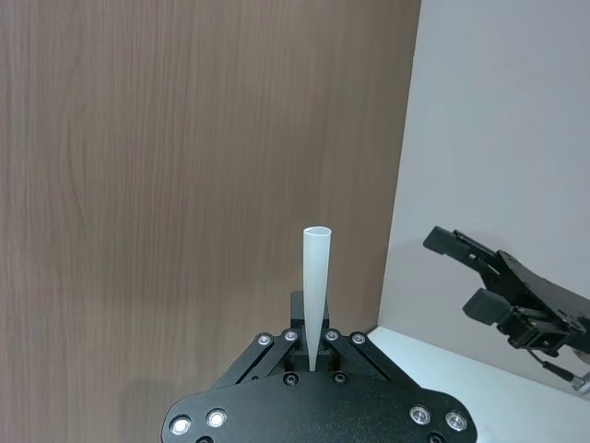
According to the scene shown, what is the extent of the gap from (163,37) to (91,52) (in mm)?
71

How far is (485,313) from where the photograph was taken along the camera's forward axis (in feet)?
0.79

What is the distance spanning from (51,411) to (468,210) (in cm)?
76.7

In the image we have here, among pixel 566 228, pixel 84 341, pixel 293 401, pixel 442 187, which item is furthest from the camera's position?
pixel 442 187

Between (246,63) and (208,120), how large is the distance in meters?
0.08

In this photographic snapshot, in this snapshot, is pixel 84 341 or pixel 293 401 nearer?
pixel 293 401

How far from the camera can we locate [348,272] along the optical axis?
71.5 cm

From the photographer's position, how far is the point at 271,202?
47.9 centimetres

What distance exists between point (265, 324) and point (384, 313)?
53.3 centimetres

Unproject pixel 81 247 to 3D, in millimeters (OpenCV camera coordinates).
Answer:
(-171, 25, 288)

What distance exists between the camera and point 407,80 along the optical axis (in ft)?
2.66

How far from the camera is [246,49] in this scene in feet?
1.31

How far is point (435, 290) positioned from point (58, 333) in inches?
30.99

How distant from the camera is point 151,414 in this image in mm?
352

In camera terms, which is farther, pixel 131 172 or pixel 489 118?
pixel 489 118

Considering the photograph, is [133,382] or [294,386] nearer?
[294,386]

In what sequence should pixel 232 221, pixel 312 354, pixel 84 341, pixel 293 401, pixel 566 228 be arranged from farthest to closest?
pixel 566 228 → pixel 232 221 → pixel 84 341 → pixel 312 354 → pixel 293 401

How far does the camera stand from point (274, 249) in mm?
496

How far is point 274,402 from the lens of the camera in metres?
0.11

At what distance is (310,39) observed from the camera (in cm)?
49.1

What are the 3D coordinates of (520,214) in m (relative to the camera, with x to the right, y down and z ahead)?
(0.450, -0.003, 0.724)

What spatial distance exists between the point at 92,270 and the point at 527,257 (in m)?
0.77

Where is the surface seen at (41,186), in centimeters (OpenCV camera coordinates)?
(-18.5, -2.1, 26.1)
